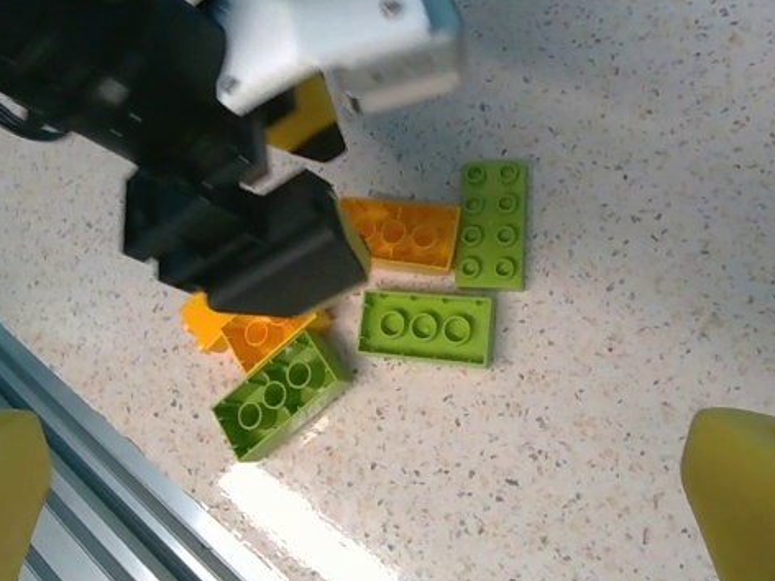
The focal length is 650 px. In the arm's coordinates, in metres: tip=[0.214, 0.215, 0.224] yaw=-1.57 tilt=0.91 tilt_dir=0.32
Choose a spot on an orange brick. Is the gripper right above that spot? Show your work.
Orange brick: pixel (411, 237)
Where the gripper would land: (546, 458)
Gap right in the picture: about -0.050 m
Gap up in the picture: about 0.100 m
Picture right, in the arm's axes = (cos(yaw), sin(yaw)) = (cos(-1.57), sin(-1.57)) = (0.001, -1.000)
Picture up, in the arm's axes = (-sin(yaw), cos(yaw)) = (1.000, 0.001)
Move = gap right * picture right + gap up * picture up = -0.050 * (0.001, -1.000) + 0.100 * (1.000, 0.001) = (0.100, 0.050) m
Target = tip + move = (0.214, 0.215) + (0.100, 0.050) = (0.314, 0.265) m
Distance to move = sqrt(0.100^2 + 0.050^2) = 0.112 m
Lined up (within 0.02 m)? 0.112 >= 0.02, so no
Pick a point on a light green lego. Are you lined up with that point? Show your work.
Light green lego: pixel (491, 245)
Where the gripper would land: (546, 458)
Gap right in the picture: about -0.014 m
Gap up in the picture: about 0.095 m
Picture right, in the arm's axes = (cos(yaw), sin(yaw)) = (cos(-1.57), sin(-1.57)) = (0.001, -1.000)
Picture up, in the arm's axes = (-sin(yaw), cos(yaw)) = (1.000, 0.001)
Move = gap right * picture right + gap up * picture up = -0.014 * (0.001, -1.000) + 0.095 * (1.000, 0.001) = (0.095, 0.014) m
Target = tip + move = (0.214, 0.215) + (0.095, 0.014) = (0.309, 0.229) m
Distance to move = sqrt(0.095^2 + 0.014^2) = 0.096 m
Lined up (within 0.02 m)? 0.096 >= 0.02, so no
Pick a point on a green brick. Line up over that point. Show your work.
Green brick: pixel (434, 327)
Where the gripper would land: (546, 458)
Gap right in the picture: about -0.043 m
Gap up in the picture: about 0.058 m
Picture right, in the arm's axes = (cos(yaw), sin(yaw)) = (cos(-1.57), sin(-1.57)) = (0.001, -1.000)
Picture up, in the arm's axes = (-sin(yaw), cos(yaw)) = (1.000, 0.001)
Move = gap right * picture right + gap up * picture up = -0.043 * (0.001, -1.000) + 0.058 * (1.000, 0.001) = (0.058, 0.043) m
Target = tip + move = (0.214, 0.215) + (0.058, 0.043) = (0.272, 0.258) m
Distance to move = sqrt(0.058^2 + 0.043^2) = 0.072 m
Already lined up (within 0.02 m)? 0.072 >= 0.02, so no
